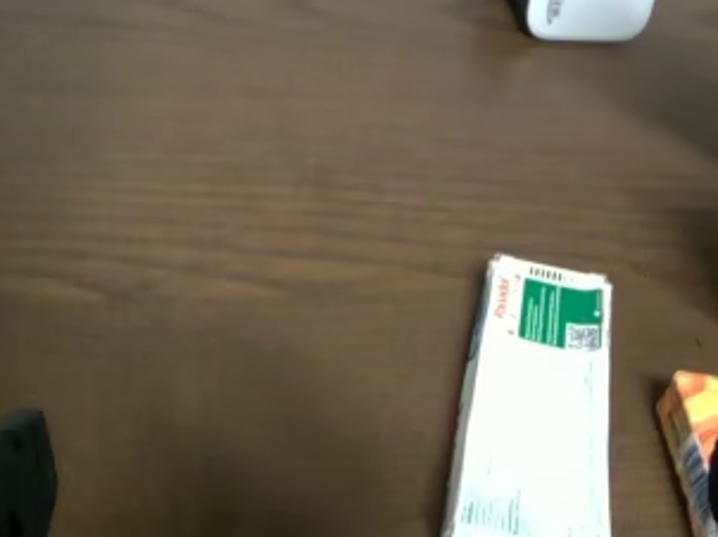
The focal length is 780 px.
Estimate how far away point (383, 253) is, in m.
0.360
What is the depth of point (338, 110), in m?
0.435
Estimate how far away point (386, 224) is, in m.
0.374
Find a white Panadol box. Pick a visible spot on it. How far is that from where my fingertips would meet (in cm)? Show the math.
Where the fingertips would meet: pixel (375, 449), depth ~ 9.5 cm
White Panadol box: pixel (528, 502), depth ~ 25.6 cm
Ahead = object depth - fingertip depth = 25.6 - 9.5 = 16.1 cm
Right of the fingertips ~ 4.9 cm
Down from the fingertips ~ 7.5 cm
Straight-line distance = sqrt(ahead**2 + right**2 + down**2) = sqrt(16.1**2 + 4.9**2 + 7.5**2) = 18.4 cm
